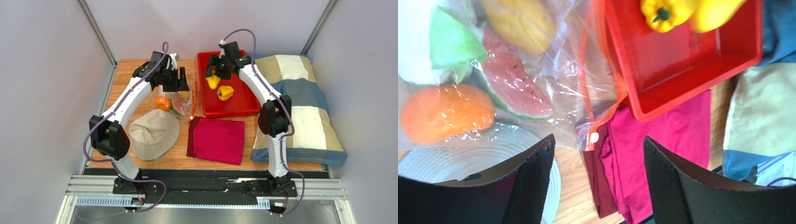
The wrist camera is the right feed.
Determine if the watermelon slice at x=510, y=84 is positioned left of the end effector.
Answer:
yes
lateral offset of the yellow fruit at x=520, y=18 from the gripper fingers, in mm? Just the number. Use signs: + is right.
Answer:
-88
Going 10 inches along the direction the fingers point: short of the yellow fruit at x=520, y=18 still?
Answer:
no
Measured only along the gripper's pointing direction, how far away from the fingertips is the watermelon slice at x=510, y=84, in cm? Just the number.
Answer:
10.4
